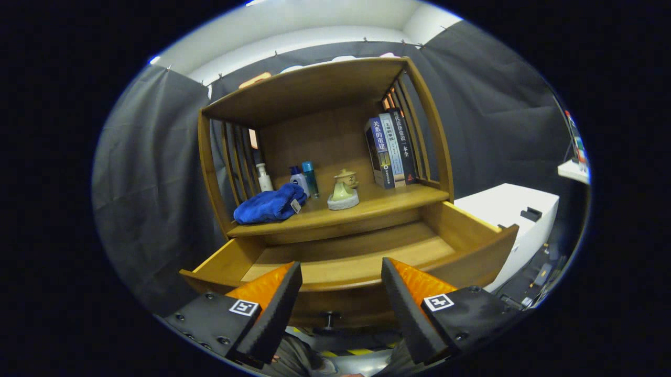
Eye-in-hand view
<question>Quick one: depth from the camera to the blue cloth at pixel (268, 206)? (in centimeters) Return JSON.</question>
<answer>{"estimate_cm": 39.9}</answer>
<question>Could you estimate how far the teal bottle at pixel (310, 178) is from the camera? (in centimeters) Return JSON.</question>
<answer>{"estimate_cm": 62.9}</answer>
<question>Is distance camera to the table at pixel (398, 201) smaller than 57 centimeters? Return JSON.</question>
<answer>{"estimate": true}</answer>
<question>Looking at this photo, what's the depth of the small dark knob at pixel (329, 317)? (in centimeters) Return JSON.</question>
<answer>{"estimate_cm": 16.2}</answer>
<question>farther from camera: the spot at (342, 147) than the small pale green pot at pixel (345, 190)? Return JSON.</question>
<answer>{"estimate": true}</answer>
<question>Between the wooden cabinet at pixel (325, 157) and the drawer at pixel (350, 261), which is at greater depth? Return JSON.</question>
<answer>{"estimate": "wooden cabinet"}</answer>
